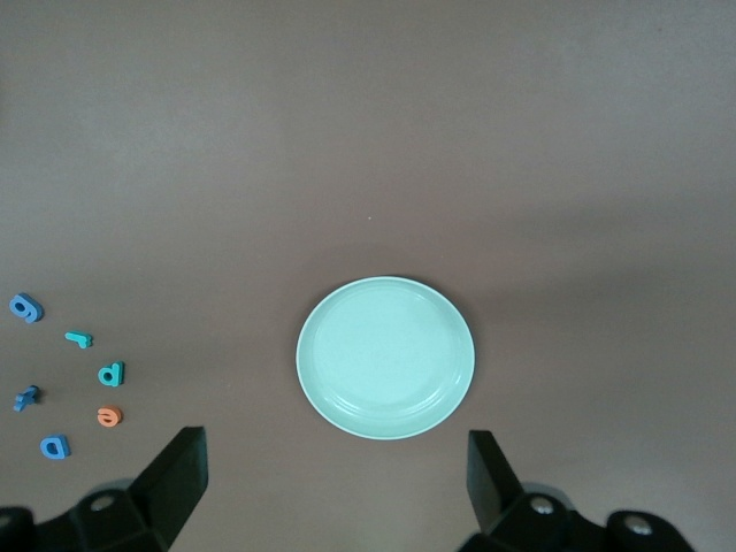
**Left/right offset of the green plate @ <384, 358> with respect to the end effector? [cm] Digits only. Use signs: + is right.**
3.0

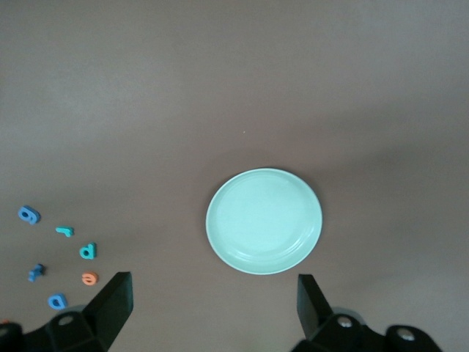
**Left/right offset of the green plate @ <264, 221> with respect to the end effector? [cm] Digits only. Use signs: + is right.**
6.5

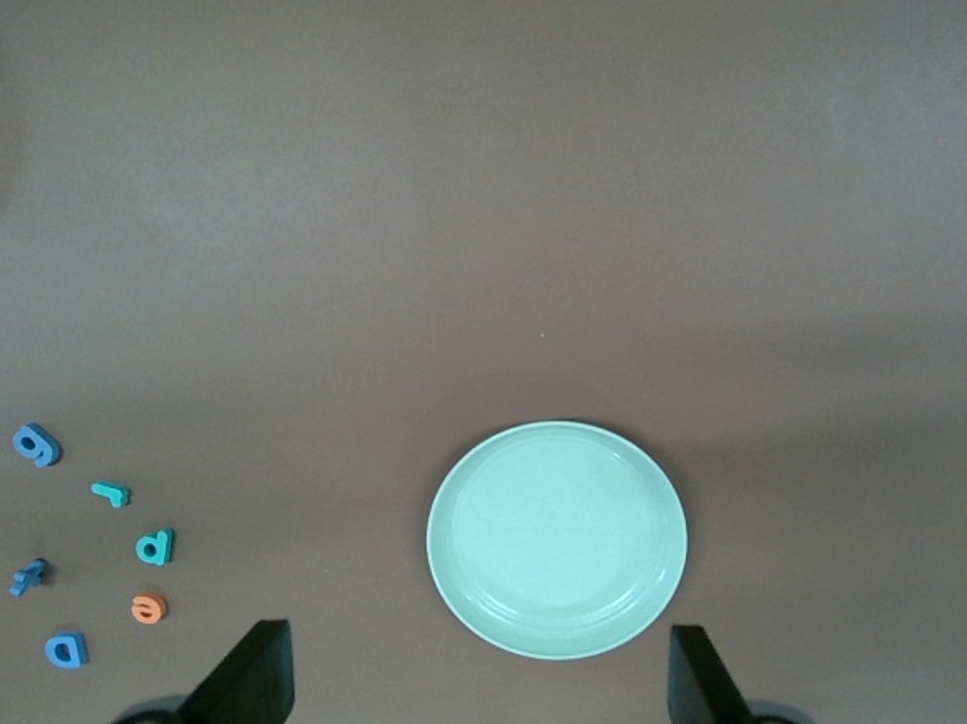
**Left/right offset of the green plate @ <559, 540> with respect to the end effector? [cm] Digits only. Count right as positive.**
3.8

